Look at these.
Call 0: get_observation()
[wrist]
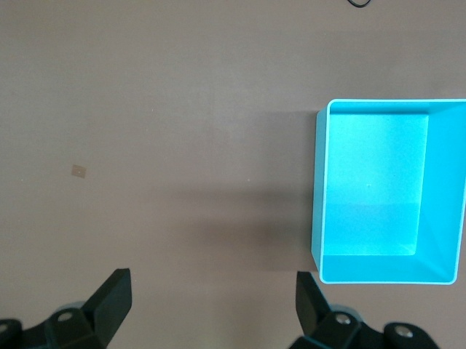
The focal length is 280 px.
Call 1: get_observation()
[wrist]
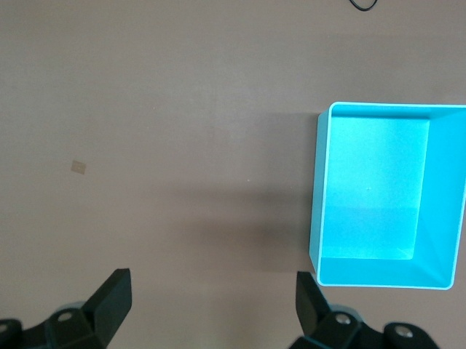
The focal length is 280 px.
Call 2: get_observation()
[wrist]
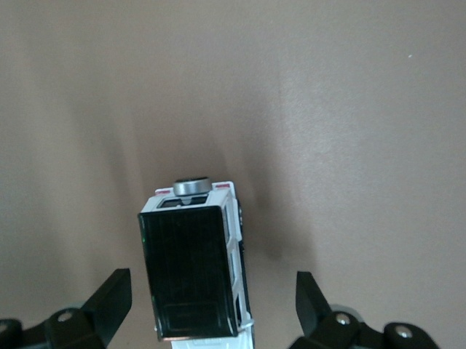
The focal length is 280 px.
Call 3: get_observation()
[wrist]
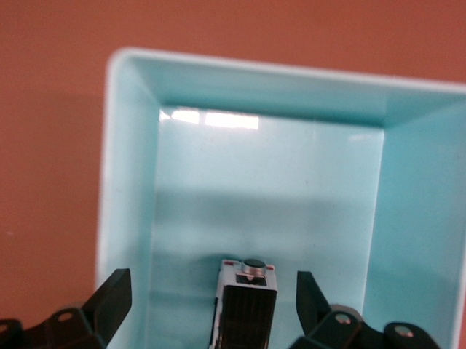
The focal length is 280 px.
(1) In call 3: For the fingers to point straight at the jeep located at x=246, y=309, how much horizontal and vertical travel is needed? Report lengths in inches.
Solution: 0.8 right and 2.2 down
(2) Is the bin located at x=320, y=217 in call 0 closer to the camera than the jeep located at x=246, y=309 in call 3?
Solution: no
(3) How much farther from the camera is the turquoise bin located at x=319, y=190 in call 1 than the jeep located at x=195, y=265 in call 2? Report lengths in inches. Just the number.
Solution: 15.0
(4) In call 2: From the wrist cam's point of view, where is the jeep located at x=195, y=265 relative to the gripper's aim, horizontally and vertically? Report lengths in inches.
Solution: 0.3 left and 0.8 up
